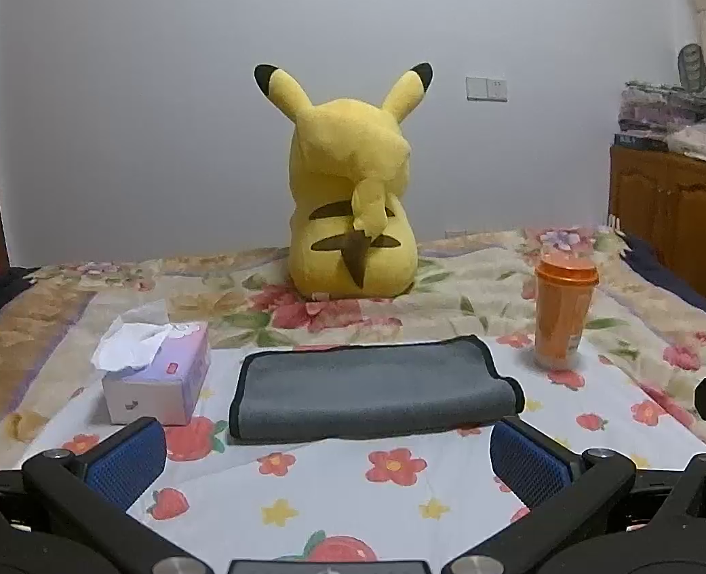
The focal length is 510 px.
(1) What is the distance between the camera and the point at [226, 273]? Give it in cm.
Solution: ~104.9 cm
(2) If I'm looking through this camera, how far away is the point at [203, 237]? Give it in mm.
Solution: ~1845 mm
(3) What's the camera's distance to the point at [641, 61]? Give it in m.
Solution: ~1.784 m
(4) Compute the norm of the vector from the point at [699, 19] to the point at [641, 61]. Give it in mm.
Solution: ~381 mm
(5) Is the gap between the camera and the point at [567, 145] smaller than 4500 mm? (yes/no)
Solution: Yes
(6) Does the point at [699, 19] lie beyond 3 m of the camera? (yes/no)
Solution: No
